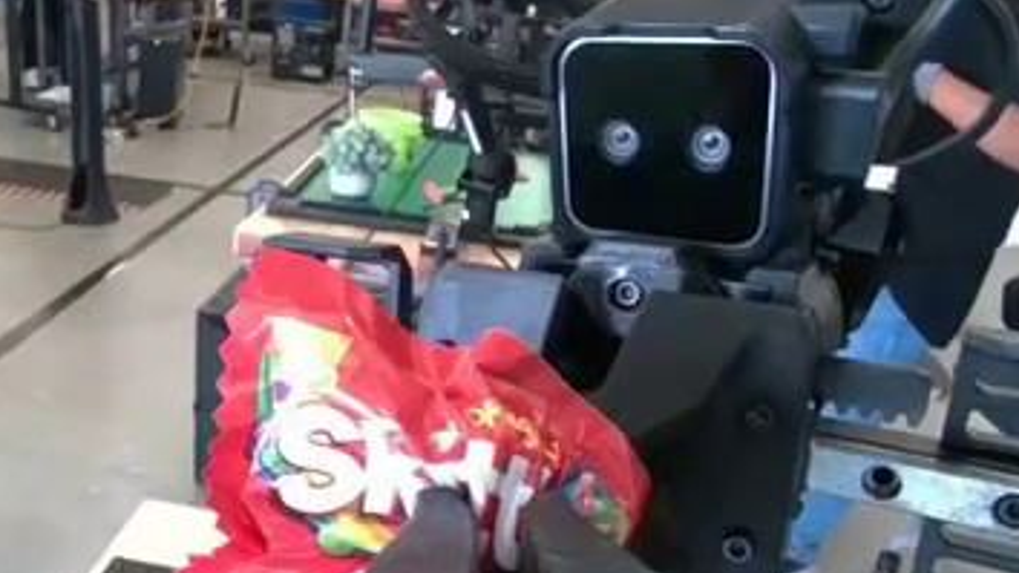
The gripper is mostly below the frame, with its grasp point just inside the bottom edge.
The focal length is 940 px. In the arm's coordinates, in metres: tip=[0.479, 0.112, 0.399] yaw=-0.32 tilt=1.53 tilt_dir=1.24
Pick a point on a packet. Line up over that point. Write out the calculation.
Packet: pixel (355, 534)
Going straight down, the gripper lands at: (492, 544)
Error right in the picture ≈ -0.015 m
Error up in the picture ≈ -0.001 m
Picture right, in the arm's axes = (cos(yaw), sin(yaw)) = (cos(-0.32), sin(-0.32)) = (0.949, -0.315)
Picture up, in the arm's axes = (-sin(yaw), cos(yaw)) = (0.315, 0.949)
Move = error right * picture right + error up * picture up = -0.015 * (0.949, -0.315) + (-0.001) * (0.315, 0.949) = (-0.015, 0.004) m
Goal = tip + move = (0.479, 0.112) + (-0.015, 0.004) = (0.464, 0.116) m
Distance to move = sqrt((-0.015)^2 + 0.004^2) = 0.016 m
Lined up before moving (within 0.02 m)? 0.016 < 0.02, so yes
